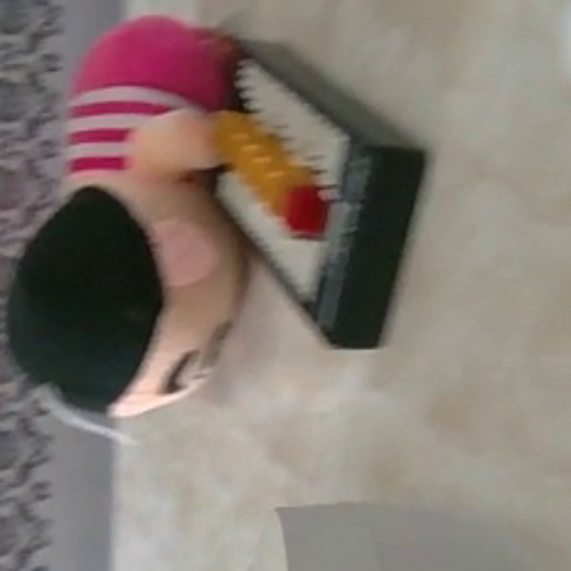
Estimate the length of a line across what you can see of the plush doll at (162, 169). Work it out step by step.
Real span ≈ 17.4 cm
Opposite edges: (90, 411), (205, 29)
Apparent span = √((205 − 90)² + (411 − 29)²) = 399 px
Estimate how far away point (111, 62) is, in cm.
41.3
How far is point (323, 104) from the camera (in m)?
0.32
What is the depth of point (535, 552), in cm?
24.3
